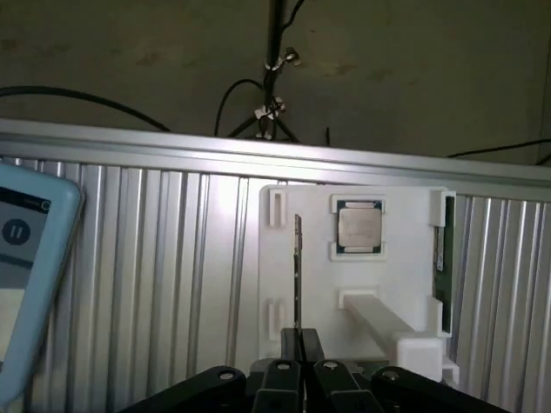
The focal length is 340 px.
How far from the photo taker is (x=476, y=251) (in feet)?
1.199

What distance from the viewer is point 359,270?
348mm

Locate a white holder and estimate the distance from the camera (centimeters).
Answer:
(405, 289), 35.2 centimeters

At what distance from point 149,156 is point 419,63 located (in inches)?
47.64

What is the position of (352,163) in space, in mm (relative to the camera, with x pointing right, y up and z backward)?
(80, 45, -359)

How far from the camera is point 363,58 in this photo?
48.48 inches

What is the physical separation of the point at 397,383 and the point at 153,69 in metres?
1.292

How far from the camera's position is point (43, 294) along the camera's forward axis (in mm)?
303

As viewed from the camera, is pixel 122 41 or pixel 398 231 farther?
pixel 122 41

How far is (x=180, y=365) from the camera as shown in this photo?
346mm

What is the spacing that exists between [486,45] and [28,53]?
162.9 cm

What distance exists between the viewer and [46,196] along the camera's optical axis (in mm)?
302

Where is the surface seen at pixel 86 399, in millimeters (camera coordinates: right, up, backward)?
(-190, -195, -338)

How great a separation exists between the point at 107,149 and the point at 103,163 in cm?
1.5

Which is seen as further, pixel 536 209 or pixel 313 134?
pixel 313 134

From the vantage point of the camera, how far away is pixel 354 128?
1.215 meters

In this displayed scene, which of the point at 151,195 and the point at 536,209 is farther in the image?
the point at 536,209

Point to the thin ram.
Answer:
(297, 267)

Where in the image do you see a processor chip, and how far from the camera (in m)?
(359, 228), 0.337 m

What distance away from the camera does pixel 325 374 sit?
0.103 metres
